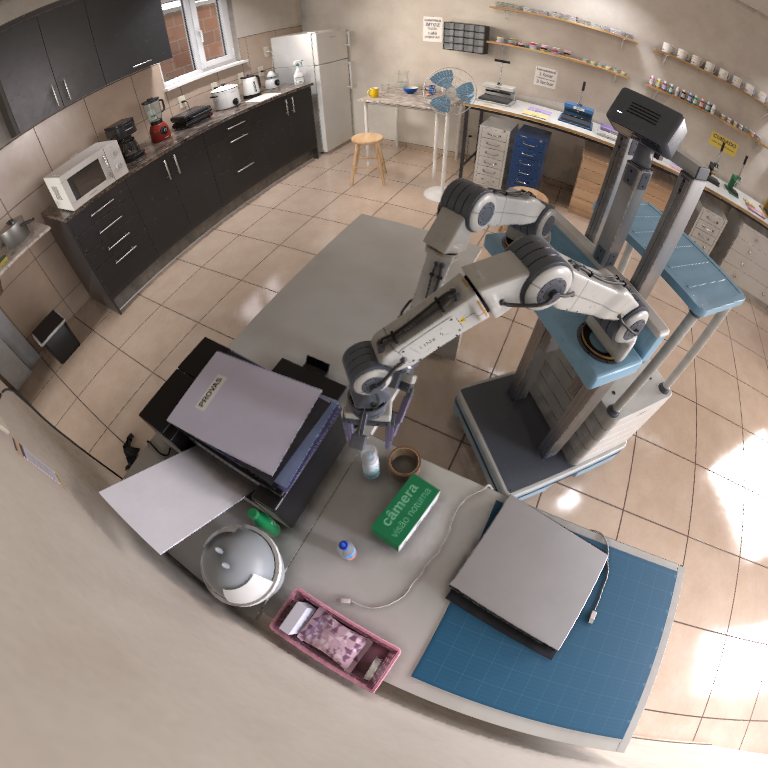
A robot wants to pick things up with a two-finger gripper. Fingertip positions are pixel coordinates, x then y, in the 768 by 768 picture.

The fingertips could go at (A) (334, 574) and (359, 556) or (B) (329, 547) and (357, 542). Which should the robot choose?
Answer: B

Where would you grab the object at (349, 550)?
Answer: [[335, 557], [353, 536]]

